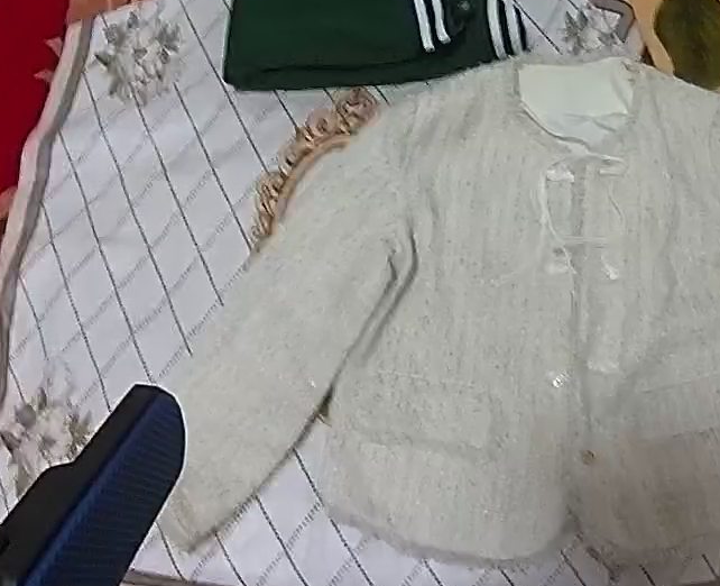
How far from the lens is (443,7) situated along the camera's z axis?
755mm

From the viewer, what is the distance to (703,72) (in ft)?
2.453

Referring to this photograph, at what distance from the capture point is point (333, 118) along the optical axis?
0.787 metres

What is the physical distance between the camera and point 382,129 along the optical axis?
759mm

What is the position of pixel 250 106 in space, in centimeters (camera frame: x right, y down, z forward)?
(-13.8, -22.5, 81.1)

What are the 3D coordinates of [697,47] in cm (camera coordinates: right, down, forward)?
(43.2, -30.8, 76.0)

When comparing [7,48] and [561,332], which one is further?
[7,48]

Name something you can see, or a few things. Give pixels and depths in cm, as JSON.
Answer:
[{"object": "white diamond-patterned cloth", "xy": [132, 191], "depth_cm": 79.4}, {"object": "cream knit cardigan", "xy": [548, 312], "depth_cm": 68.1}]

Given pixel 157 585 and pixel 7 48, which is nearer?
pixel 157 585

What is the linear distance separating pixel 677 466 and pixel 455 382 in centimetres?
23.8

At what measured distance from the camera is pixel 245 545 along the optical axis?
2.118 feet

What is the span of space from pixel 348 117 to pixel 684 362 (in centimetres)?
46.8

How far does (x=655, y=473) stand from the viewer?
0.606 metres

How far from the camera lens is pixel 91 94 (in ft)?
2.764

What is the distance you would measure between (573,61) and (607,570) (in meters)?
0.568

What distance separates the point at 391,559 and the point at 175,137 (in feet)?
1.785

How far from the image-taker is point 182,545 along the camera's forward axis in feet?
2.125
